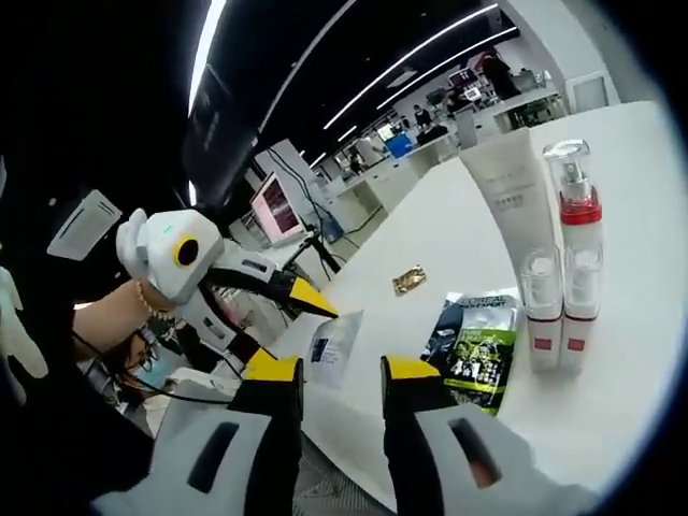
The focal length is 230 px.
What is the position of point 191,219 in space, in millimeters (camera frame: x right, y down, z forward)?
(-116, -30, 147)

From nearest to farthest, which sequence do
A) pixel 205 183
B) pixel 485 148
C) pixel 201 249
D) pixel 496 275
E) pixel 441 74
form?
pixel 485 148 → pixel 201 249 → pixel 496 275 → pixel 205 183 → pixel 441 74

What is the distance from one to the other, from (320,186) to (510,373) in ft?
14.187

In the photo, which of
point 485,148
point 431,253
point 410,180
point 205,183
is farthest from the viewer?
point 410,180

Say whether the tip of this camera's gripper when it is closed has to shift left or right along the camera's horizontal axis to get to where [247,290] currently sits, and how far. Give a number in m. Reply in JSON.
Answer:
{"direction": "left", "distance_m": 0.108}

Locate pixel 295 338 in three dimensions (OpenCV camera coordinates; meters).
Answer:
(-0.110, 0.189, 0.511)

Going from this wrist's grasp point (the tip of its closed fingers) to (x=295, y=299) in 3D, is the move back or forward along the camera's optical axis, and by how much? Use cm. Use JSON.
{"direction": "forward", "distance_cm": 7.1}

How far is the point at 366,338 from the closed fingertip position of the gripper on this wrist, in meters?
0.242

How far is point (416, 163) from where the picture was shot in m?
2.468

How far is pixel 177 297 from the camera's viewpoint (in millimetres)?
157

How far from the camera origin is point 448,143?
94.37 inches

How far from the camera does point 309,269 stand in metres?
2.329

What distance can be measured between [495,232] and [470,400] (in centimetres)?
29.5

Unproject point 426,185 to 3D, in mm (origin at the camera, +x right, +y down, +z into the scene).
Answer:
(354, -305, 868)

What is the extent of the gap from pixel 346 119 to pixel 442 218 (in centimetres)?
569.8

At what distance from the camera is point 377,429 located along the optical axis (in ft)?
0.644

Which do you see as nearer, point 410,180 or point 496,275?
point 496,275

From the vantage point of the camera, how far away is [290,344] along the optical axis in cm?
49.6

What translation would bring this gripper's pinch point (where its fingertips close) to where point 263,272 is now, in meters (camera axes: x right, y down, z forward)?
(-0.086, -0.042, 0.082)

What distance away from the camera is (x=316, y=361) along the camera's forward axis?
174mm

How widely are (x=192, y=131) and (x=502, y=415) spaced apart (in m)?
1.077

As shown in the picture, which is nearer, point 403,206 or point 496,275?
point 496,275

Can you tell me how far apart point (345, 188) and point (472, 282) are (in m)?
3.424

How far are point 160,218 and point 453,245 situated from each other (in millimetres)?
446

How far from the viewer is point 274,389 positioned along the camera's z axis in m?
0.075

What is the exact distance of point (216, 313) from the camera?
0.183 metres

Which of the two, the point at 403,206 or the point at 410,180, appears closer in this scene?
the point at 403,206
